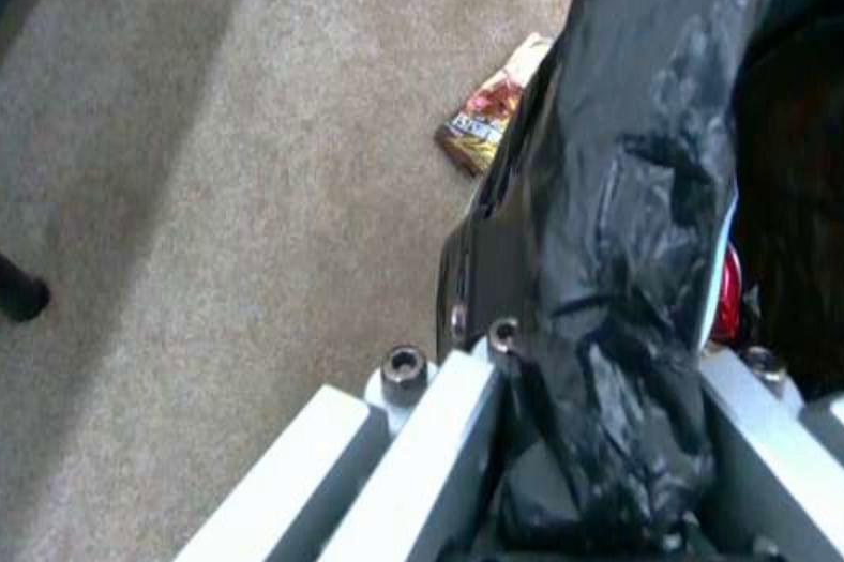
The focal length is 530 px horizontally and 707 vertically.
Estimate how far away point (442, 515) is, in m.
0.069
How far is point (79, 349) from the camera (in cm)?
41.9
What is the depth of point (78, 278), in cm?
43.3
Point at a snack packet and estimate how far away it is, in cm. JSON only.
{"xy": [484, 119], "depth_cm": 58.2}
